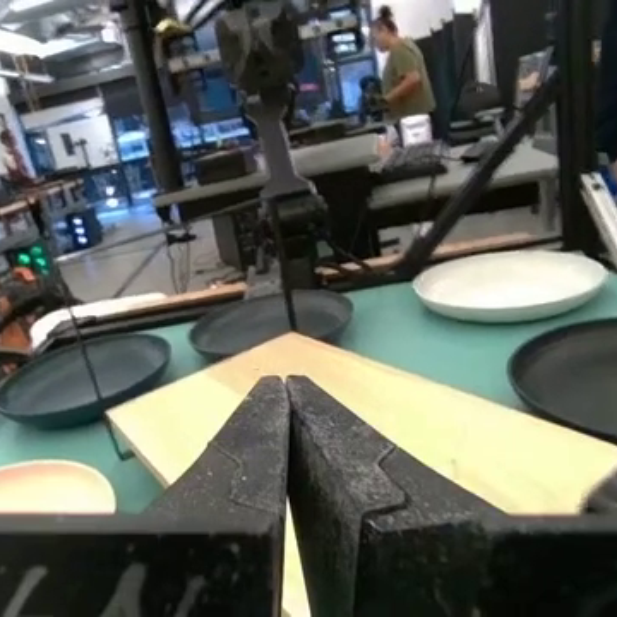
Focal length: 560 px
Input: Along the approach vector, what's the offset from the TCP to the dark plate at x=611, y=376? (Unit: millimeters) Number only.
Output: 286
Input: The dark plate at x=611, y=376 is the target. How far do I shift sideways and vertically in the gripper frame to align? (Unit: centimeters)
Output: right by 27.7, down by 13.4
